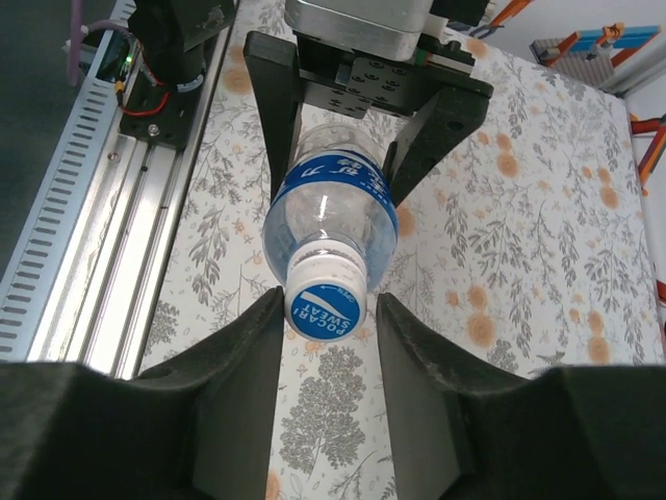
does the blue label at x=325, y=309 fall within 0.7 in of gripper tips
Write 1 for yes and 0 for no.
1
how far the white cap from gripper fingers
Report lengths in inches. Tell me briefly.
The fingertips are 0.6 in from the white cap.
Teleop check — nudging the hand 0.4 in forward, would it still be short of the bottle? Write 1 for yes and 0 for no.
1
